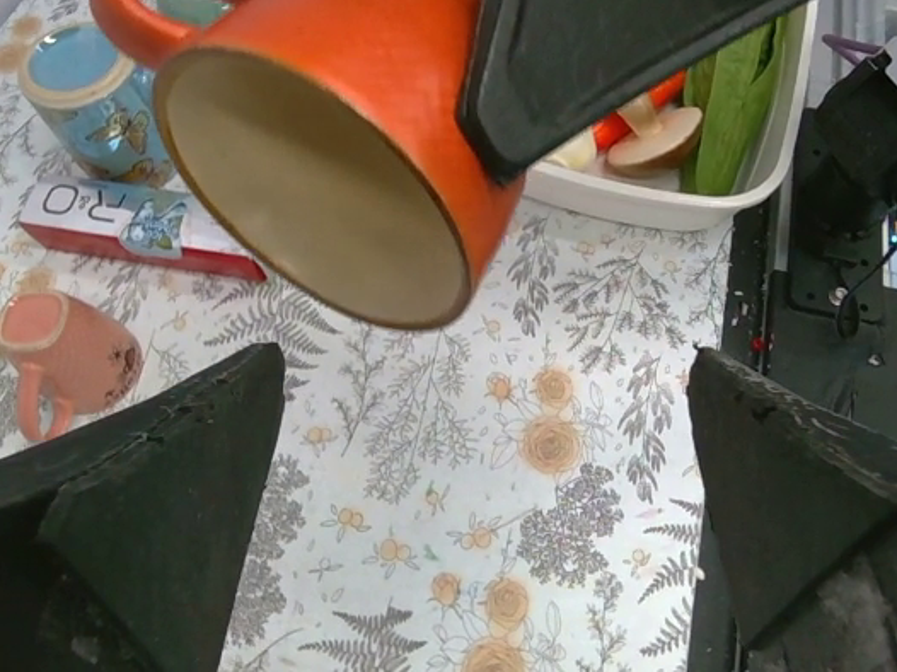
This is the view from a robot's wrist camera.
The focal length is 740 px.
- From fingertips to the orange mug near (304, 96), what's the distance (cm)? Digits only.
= 6.6
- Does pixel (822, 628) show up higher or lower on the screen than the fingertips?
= lower
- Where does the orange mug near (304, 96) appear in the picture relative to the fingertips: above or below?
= above
